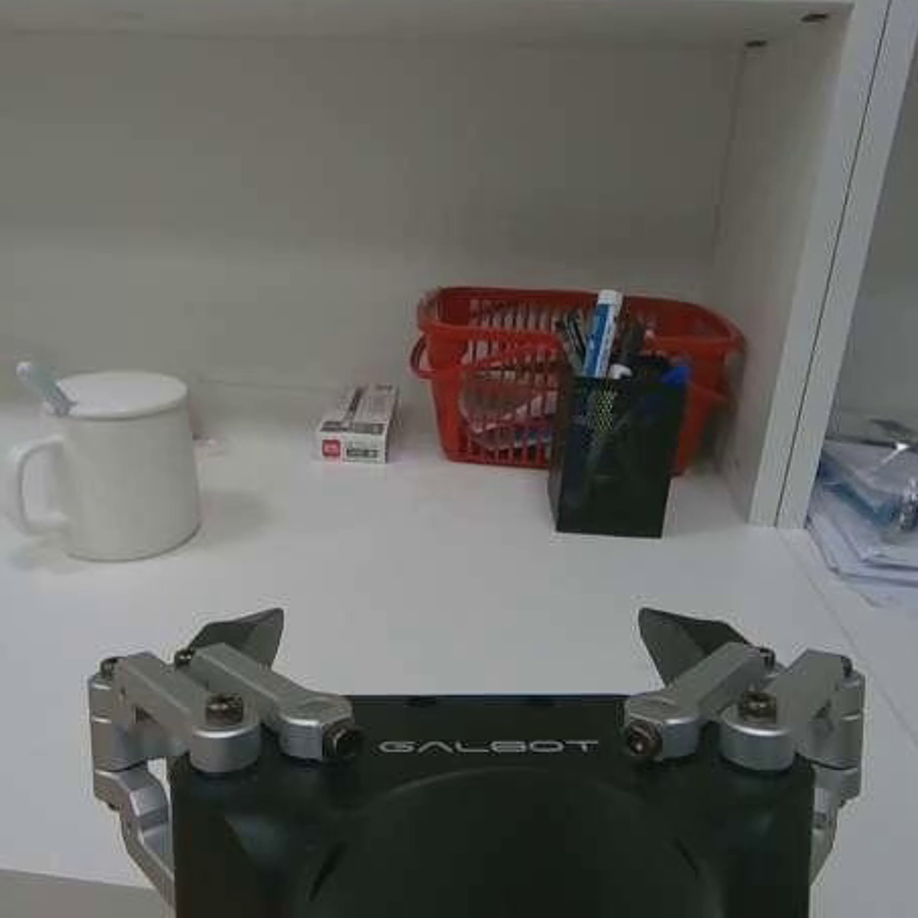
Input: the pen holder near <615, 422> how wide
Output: 7.9 centimetres
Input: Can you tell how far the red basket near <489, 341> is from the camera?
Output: 58.9 centimetres
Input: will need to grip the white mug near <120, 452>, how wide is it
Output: 10.2 centimetres
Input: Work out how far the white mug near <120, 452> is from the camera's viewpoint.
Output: 46.1 centimetres
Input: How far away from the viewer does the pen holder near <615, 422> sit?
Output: 51.6 centimetres
